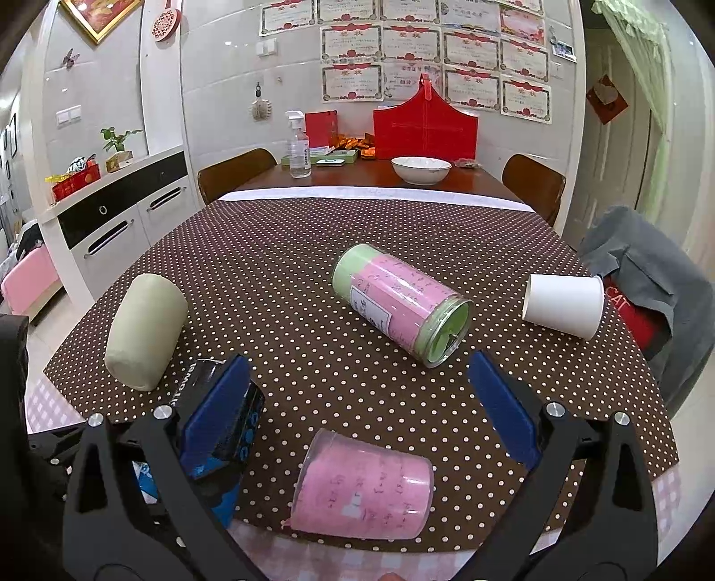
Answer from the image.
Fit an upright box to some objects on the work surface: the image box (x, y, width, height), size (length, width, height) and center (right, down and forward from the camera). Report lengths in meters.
pink and green can: [332, 244, 141, 124], [0.136, 0.063, 0.067], [0.033, 0.019, 0.259] m

